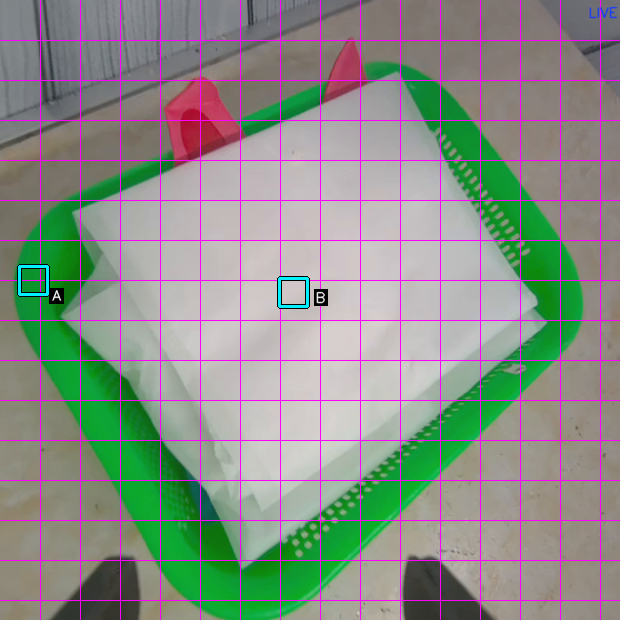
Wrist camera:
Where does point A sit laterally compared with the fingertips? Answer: Left: 12.8 centimeters
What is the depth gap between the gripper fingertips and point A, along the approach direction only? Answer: 16.8 centimeters
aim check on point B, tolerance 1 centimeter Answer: No
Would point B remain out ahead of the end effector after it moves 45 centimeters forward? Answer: No
